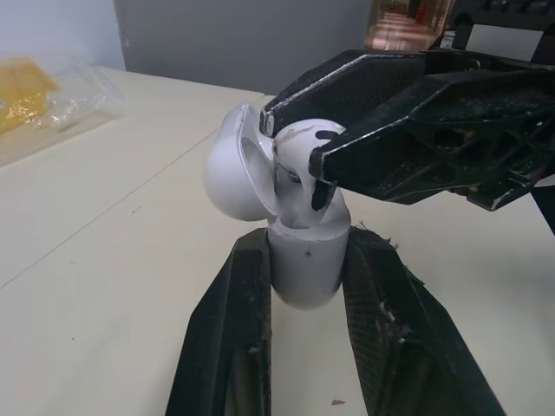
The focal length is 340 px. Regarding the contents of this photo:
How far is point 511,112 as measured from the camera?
72 millimetres

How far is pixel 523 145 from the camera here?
0.265ft

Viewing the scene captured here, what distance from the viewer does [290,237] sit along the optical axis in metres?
0.076

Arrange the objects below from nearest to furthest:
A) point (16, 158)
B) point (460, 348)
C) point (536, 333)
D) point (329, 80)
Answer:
point (460, 348), point (329, 80), point (536, 333), point (16, 158)

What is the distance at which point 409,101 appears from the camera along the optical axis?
0.220 feet

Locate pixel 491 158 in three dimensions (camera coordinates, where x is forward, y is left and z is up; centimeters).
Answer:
(7.8, -5.0, 1.2)

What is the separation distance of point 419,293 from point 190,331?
4.4 centimetres

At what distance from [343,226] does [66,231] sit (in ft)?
0.921

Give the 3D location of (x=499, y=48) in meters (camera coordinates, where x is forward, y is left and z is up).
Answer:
(0.100, -0.067, 0.048)

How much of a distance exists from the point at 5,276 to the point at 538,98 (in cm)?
30.8

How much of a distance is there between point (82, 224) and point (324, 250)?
27.9 cm

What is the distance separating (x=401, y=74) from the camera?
0.310 feet

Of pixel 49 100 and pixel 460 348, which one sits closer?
pixel 460 348

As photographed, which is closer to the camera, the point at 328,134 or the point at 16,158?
the point at 328,134

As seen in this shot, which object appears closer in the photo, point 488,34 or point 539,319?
point 488,34

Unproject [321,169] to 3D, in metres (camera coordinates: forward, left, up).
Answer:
(0.065, -0.008, 0.008)

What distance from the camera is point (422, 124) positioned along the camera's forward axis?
6.4 cm

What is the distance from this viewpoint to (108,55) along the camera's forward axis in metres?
0.810

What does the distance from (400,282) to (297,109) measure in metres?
0.046

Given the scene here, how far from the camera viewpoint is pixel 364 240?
0.248 feet

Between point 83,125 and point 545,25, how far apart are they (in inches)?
19.99

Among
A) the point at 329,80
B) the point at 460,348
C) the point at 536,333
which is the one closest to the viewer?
the point at 460,348

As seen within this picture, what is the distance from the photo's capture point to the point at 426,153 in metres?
0.070
